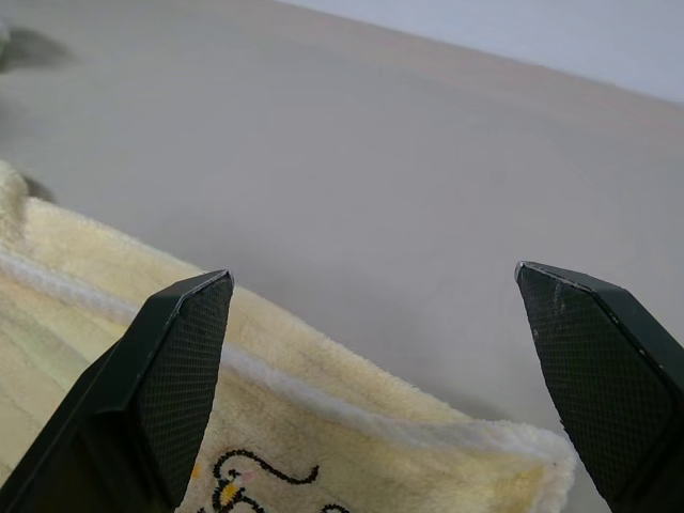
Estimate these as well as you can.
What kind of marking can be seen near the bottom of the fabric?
It has dark, curly embroidered lines with small touches of yellow and pink.
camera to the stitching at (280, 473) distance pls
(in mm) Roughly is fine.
The camera is 136mm from the stitching at (280, 473).
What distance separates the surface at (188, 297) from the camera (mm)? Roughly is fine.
Approximately 79mm.
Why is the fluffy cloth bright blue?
The cloth isn't blue; it is a pale yellow or cream colour.
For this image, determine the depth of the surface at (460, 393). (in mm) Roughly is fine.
The surface at (460, 393) sits about 155mm away.
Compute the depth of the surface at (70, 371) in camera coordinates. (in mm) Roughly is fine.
Somewhere near 157mm.
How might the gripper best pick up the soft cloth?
It could pinch a raised fold or an edge of the cloth gently between its two fingers and lift slowly.
